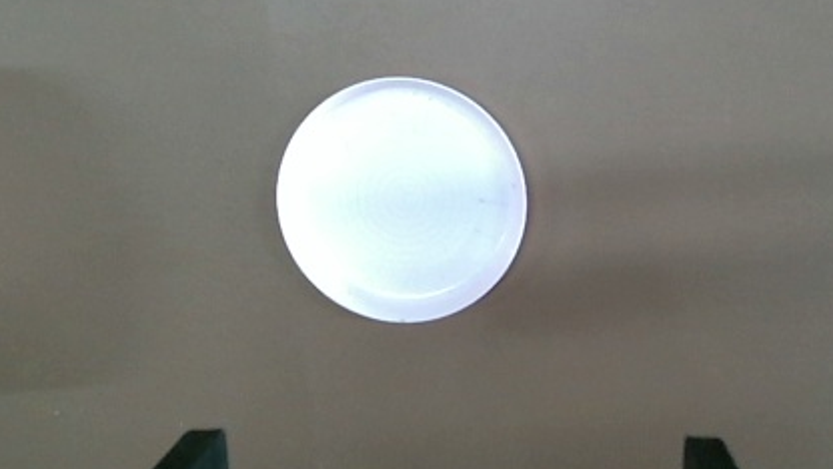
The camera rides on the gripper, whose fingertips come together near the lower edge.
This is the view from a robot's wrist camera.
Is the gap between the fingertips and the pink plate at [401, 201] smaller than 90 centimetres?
yes
